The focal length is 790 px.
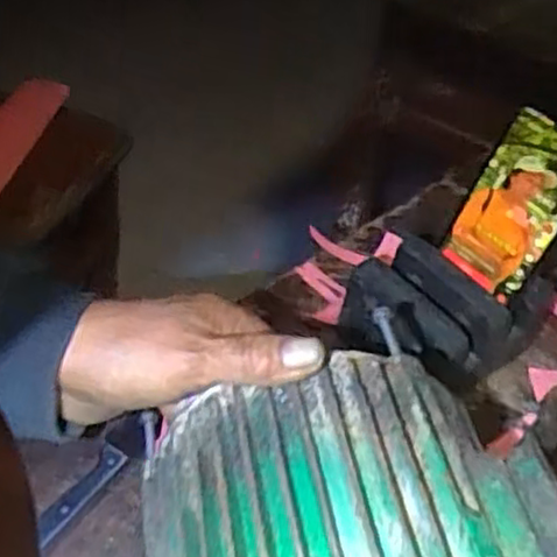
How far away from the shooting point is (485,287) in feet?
2.03

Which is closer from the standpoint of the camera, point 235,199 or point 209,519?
point 209,519

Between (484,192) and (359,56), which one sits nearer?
(484,192)

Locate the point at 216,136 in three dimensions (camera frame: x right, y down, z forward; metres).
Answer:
(-0.095, -0.216, 1.191)

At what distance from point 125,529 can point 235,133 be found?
29.75 inches

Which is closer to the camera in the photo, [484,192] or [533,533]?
[533,533]

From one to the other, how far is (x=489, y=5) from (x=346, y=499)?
2.155 feet

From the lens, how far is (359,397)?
0.39 m

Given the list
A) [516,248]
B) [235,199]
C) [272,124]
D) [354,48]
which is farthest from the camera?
[235,199]

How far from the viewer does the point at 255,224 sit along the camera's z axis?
1.28m

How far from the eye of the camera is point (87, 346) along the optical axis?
36.7 centimetres

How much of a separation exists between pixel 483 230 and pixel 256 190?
0.65 metres

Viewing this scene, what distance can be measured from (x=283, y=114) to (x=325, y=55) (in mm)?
131

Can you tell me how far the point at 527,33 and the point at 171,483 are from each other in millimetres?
643

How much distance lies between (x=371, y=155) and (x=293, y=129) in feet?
0.39

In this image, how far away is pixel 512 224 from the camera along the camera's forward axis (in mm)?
601

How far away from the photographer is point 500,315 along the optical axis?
597 mm

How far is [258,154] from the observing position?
1182 millimetres

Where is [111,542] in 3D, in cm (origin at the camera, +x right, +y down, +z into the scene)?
(-10.7, 16.8, 50.8)

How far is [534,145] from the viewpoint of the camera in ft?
1.91

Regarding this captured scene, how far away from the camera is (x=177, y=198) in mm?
1300

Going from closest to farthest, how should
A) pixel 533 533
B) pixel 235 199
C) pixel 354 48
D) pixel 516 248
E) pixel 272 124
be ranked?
pixel 533 533
pixel 516 248
pixel 354 48
pixel 272 124
pixel 235 199

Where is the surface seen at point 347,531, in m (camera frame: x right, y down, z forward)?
(0.029, 0.107, 0.344)
